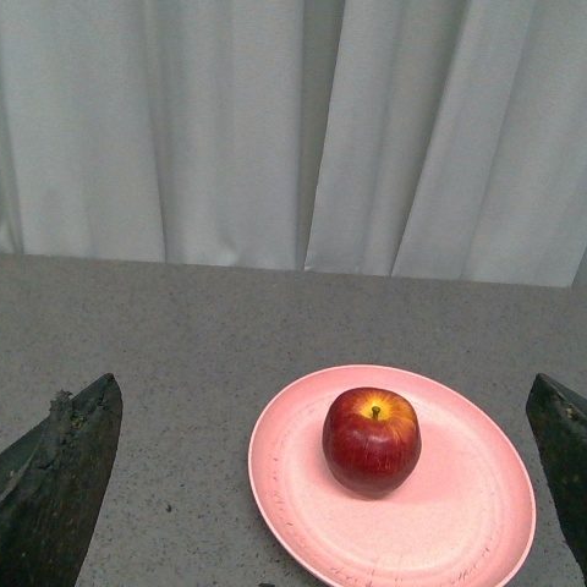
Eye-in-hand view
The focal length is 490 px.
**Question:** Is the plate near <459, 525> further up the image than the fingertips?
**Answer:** No.

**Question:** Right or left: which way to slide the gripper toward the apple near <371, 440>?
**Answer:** Right.

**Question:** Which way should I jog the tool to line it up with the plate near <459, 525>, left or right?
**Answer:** Right.

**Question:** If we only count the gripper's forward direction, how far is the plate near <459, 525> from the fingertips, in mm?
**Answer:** Approx. 159mm.

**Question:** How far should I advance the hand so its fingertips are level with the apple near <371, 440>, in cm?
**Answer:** Approx. 17.7cm.

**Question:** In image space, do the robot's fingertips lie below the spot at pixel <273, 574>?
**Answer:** No.

